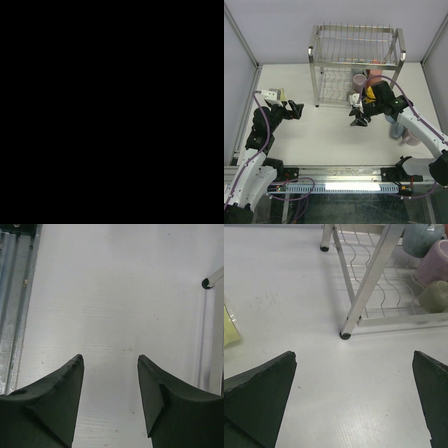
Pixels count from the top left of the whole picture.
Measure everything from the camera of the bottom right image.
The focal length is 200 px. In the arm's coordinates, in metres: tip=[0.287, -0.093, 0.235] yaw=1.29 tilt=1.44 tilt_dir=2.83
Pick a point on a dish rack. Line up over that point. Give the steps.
Dish rack: at (373, 266)
Going straight down, the gripper lands at: (323, 407)
Gap right in the image: about 0.030 m
Gap up in the image: about 0.141 m
Image right, in the arm's axes = (cos(yaw), sin(yaw)) = (cos(1.29), sin(1.29)) = (0.277, 0.961)
Image up, in the arm's axes = (-sin(yaw), cos(yaw)) = (-0.961, 0.277)
Move = gap right * image right + gap up * image up = 0.030 * (0.277, 0.961) + 0.141 * (-0.961, 0.277) = (-0.127, 0.068) m
Goal = tip + move = (0.287, -0.093) + (-0.127, 0.068) = (0.160, -0.025) m
Length of the move = sqrt((-0.127)^2 + 0.068^2) = 0.144 m
Lined up before the move (within 0.02 m)? 0.144 >= 0.02, so no
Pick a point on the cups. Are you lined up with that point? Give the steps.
Cups: at (441, 259)
Going straight down, the gripper lands at: (323, 407)
Gap right in the image: about 0.206 m
Gap up in the image: about 0.283 m
Image right, in the arm's axes = (cos(yaw), sin(yaw)) = (cos(1.29), sin(1.29)) = (0.277, 0.961)
Image up, in the arm's axes = (-sin(yaw), cos(yaw)) = (-0.961, 0.277)
Move = gap right * image right + gap up * image up = 0.206 * (0.277, 0.961) + 0.283 * (-0.961, 0.277) = (-0.215, 0.276) m
Goal = tip + move = (0.287, -0.093) + (-0.215, 0.276) = (0.072, 0.183) m
Length of the move = sqrt((-0.215)^2 + 0.276^2) = 0.350 m
Lined up (within 0.02 m)? 0.350 >= 0.02, so no
